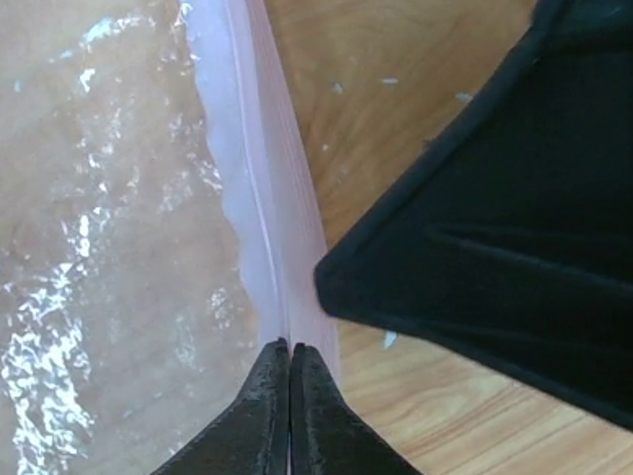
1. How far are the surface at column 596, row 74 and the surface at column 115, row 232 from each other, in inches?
Just about 5.1 in.
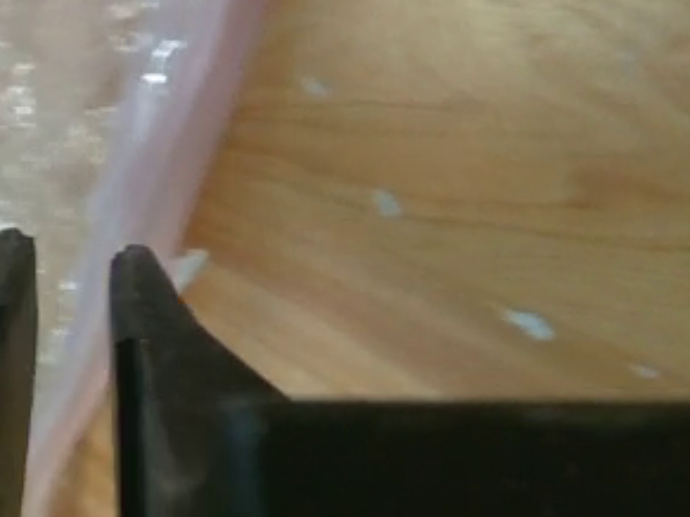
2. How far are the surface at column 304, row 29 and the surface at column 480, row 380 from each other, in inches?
Just about 2.3 in.
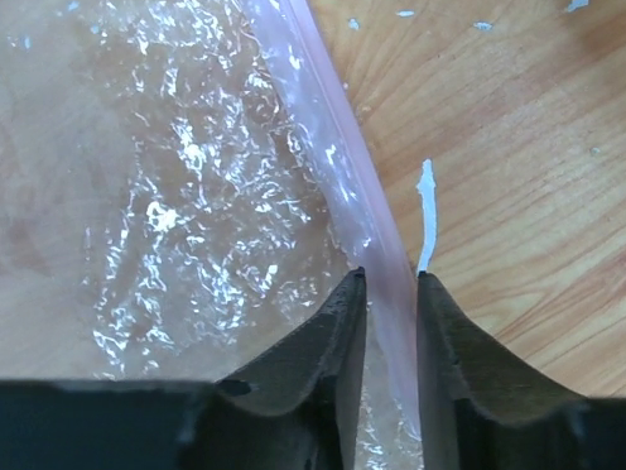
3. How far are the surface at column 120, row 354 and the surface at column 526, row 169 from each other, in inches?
Just about 5.1 in.
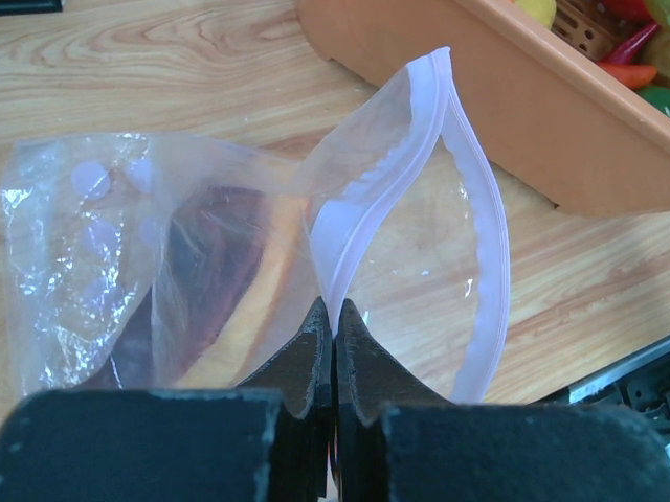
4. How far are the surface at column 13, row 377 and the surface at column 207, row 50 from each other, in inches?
Just about 10.5 in.
